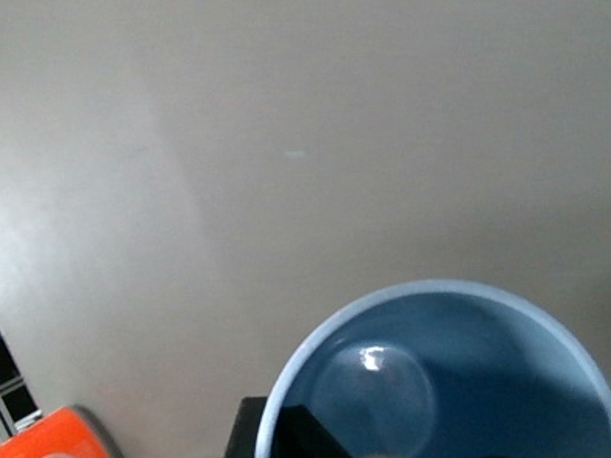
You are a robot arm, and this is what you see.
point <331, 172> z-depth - 37.4 cm
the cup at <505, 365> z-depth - 16.7 cm
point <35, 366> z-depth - 101.7 cm
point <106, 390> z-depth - 81.0 cm
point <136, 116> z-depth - 50.7 cm
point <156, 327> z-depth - 62.8 cm
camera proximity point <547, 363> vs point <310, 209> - Point <547, 363>
